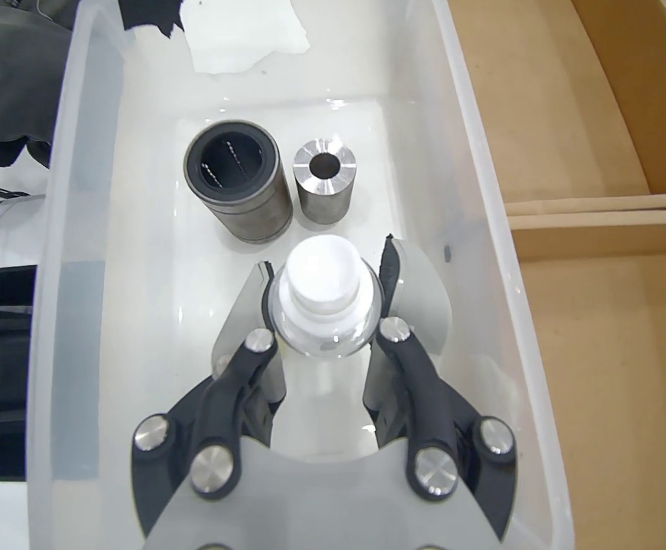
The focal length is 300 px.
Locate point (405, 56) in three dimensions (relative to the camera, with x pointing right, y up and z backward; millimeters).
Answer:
(48, 148, -191)

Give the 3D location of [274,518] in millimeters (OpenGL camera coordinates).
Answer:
(-11, -43, -52)

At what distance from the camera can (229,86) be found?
0.718 feet

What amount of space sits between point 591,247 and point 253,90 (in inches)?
10.66

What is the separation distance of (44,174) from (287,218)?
1005 mm

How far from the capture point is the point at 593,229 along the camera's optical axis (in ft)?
0.517

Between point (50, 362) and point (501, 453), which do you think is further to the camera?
point (50, 362)

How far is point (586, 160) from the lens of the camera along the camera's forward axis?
0.232 m

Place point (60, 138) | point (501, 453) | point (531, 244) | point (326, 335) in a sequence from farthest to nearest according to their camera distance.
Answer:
point (531, 244) → point (60, 138) → point (326, 335) → point (501, 453)

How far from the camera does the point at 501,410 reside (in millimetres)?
129

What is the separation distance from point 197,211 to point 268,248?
61mm

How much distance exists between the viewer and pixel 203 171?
162mm

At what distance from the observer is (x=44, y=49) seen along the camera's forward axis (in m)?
0.318

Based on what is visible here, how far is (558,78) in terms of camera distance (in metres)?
0.247

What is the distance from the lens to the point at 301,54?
0.651 feet

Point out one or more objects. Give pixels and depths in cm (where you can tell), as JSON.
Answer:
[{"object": "cylinders", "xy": [238, 188]}, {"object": "white plug", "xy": [324, 280], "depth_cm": 8.7}]

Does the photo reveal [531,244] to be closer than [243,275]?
Yes

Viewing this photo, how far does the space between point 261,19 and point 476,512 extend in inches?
9.60
